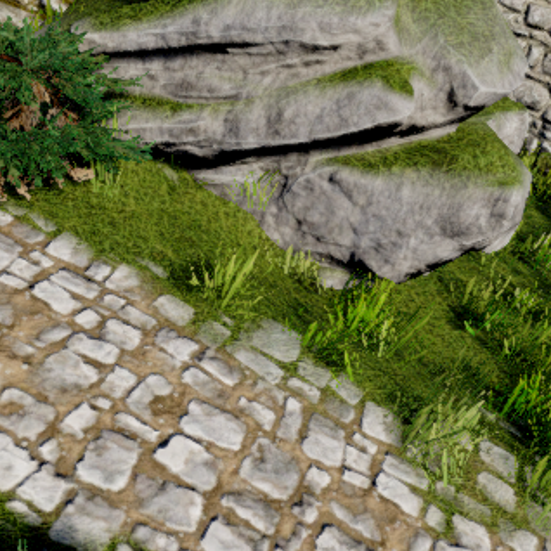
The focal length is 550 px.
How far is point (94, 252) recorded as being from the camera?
4.47 m

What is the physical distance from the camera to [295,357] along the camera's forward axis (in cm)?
435

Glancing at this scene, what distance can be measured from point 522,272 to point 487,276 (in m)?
0.69

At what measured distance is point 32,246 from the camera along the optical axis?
167 inches

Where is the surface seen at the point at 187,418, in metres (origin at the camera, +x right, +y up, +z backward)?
(-0.58, -0.95, -3.52)

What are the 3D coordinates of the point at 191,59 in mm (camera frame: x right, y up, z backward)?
(-765, 1862, -5217)

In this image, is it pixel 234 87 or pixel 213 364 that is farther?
pixel 234 87

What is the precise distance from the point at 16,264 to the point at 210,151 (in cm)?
210

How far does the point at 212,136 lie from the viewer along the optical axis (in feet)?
17.1

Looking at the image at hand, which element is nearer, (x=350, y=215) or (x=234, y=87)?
(x=234, y=87)

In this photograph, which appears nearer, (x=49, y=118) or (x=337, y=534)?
(x=337, y=534)

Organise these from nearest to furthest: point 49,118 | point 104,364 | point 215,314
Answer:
point 104,364 < point 215,314 < point 49,118

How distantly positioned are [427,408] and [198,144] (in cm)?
307

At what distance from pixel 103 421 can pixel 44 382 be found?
1.50 feet

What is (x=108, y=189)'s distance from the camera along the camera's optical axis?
508cm

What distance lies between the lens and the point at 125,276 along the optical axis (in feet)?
14.4

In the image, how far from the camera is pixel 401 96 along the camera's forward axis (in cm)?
498

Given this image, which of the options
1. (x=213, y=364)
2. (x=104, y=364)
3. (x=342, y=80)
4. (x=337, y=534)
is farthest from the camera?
(x=342, y=80)

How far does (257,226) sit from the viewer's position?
588cm

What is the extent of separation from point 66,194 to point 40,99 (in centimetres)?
76

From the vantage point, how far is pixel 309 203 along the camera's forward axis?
568 cm

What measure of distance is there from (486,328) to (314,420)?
3191 mm

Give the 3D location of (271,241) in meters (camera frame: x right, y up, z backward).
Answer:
(-0.06, 0.31, -5.89)
